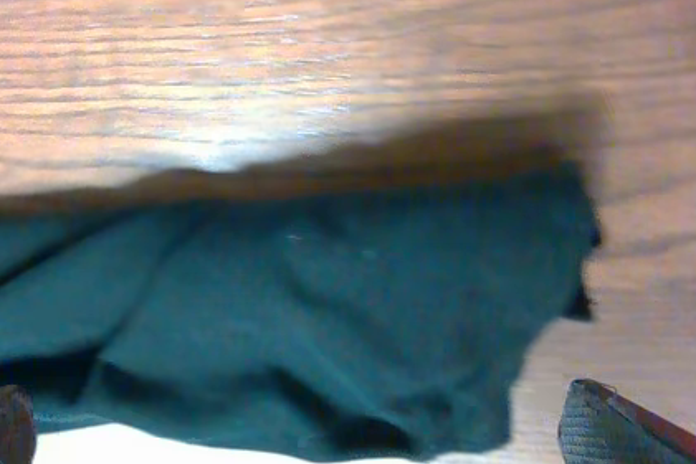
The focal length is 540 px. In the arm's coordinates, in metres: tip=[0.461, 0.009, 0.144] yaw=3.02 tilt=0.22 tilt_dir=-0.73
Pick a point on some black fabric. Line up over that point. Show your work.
Black fabric: pixel (306, 329)
Where the gripper would land: (348, 236)
Error right in the picture ≈ -0.015 m
Error up in the picture ≈ -0.040 m
Picture right, in the arm's axes = (cos(yaw), sin(yaw)) = (cos(3.02), sin(3.02)) = (-0.993, 0.121)
Picture up, in the arm's axes = (-sin(yaw), cos(yaw)) = (-0.121, -0.993)
Move = error right * picture right + error up * picture up = -0.015 * (-0.993, 0.121) + (-0.040) * (-0.121, -0.993) = (0.020, 0.038) m
Goal = tip + move = (0.461, 0.009) + (0.020, 0.038) = (0.481, 0.047) m
Length of the move = sqrt(0.020^2 + 0.038^2) = 0.043 m
Already lined up (within 0.02 m)? 0.043 >= 0.02, so no
